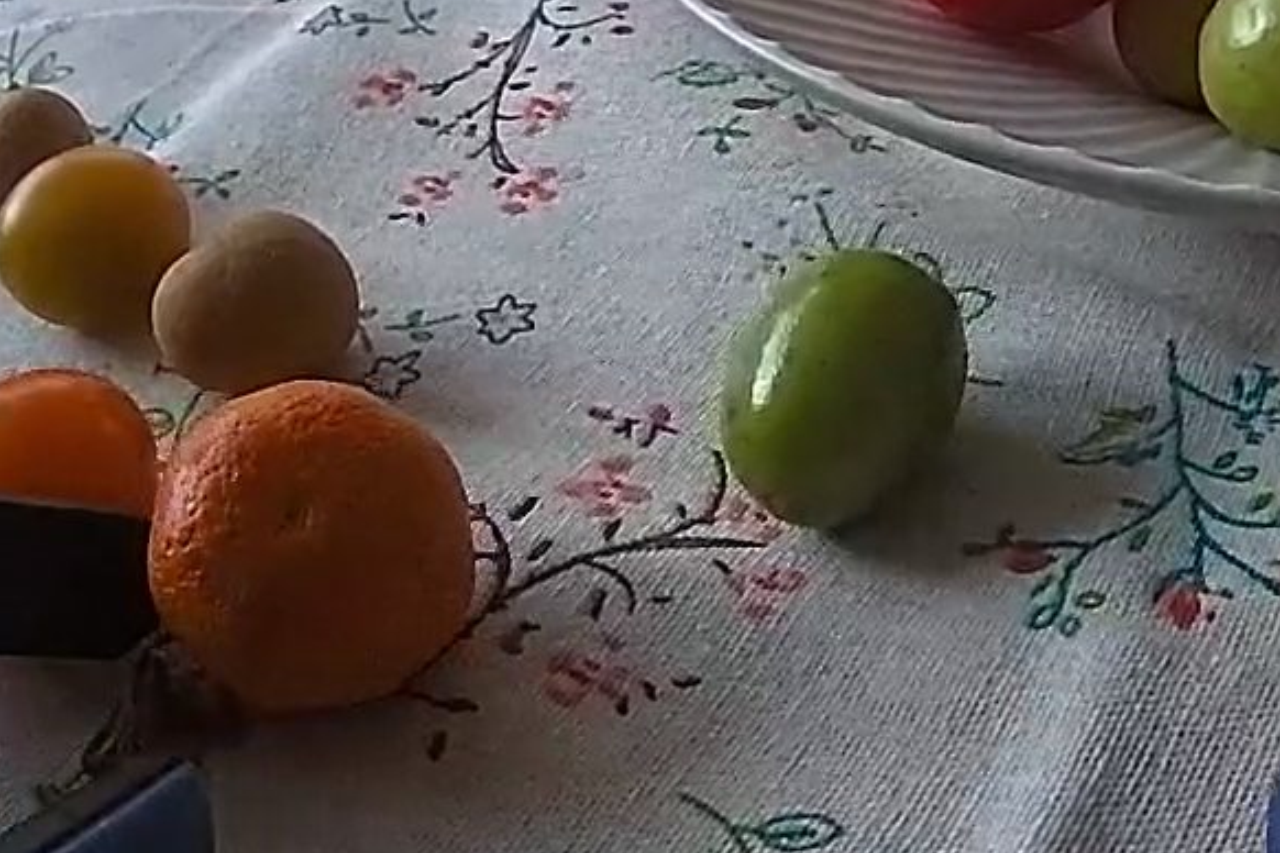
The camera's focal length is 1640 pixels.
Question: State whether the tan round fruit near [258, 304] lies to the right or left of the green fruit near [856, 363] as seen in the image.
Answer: Left

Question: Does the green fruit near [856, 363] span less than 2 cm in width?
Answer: No

